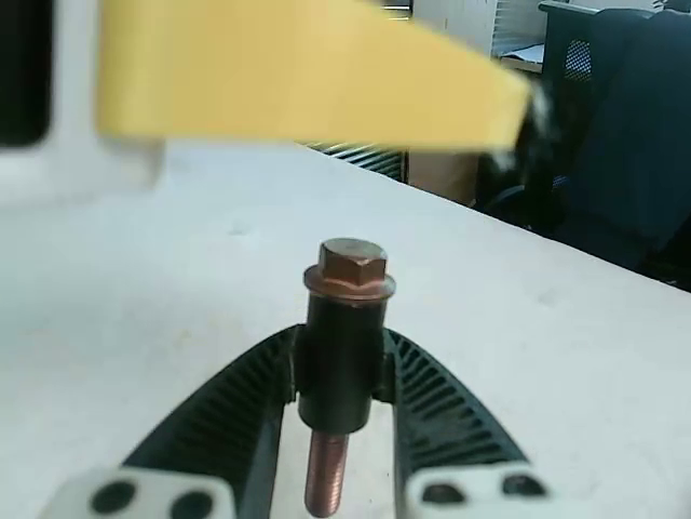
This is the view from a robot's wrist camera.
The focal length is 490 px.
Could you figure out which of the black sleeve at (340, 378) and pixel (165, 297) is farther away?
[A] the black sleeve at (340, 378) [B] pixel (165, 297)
[B]
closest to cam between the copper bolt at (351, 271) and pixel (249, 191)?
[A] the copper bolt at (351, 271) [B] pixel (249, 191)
[A]
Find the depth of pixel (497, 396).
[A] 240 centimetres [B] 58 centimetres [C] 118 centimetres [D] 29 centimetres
[D]
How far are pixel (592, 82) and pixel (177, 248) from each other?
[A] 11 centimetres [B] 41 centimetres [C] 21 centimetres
[B]
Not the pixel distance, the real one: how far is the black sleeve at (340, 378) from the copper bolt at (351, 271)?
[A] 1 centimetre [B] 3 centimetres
[B]
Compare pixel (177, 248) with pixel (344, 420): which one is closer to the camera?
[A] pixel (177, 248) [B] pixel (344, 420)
[B]
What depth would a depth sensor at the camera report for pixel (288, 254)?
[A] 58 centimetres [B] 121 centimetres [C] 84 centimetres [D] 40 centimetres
[D]
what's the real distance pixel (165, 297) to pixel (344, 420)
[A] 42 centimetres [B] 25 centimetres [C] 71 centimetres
[B]
